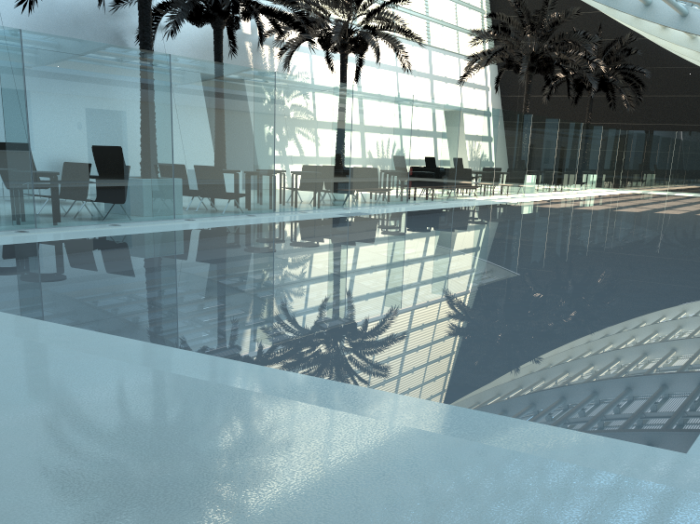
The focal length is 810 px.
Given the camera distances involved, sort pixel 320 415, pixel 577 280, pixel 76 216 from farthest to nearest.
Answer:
pixel 76 216, pixel 577 280, pixel 320 415

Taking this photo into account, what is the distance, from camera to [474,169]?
2501 cm

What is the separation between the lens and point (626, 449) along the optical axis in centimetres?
371

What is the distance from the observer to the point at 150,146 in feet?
45.5

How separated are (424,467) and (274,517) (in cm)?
79

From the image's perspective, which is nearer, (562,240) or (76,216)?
(76,216)

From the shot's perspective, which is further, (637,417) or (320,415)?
(637,417)

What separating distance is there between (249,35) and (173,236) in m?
15.8

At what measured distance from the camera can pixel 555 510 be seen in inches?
114

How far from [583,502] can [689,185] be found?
37.9m

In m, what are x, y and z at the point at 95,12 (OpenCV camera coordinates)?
(-6.26, -6.02, 21.43)

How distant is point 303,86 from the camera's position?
17.3 m

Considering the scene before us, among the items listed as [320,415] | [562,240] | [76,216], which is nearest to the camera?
[320,415]

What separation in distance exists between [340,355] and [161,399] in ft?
5.12

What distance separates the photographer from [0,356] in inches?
190

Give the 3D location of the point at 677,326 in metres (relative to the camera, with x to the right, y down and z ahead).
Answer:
(2.73, 0.54, 6.80)

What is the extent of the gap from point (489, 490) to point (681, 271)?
824cm

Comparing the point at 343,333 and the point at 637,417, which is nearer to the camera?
the point at 637,417

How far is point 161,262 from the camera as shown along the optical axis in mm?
9384

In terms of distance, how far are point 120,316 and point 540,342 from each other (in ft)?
10.5

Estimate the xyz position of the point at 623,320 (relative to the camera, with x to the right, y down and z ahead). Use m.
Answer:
(2.33, 0.50, 6.96)

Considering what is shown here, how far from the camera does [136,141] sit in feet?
44.6

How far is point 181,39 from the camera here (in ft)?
78.5
